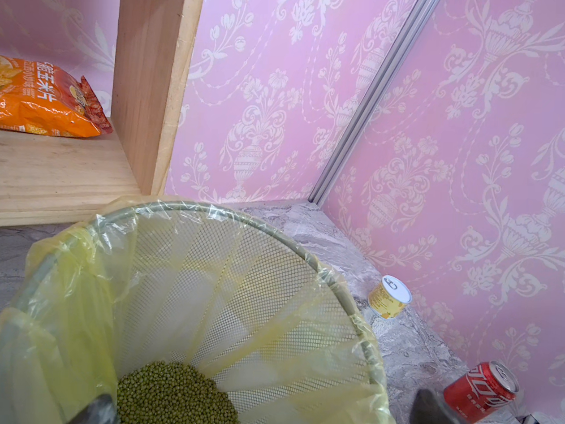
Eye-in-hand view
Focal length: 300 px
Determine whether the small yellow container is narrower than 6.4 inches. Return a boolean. True
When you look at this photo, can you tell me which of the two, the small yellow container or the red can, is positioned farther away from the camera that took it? The small yellow container
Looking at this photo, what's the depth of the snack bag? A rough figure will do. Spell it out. Twelve inches
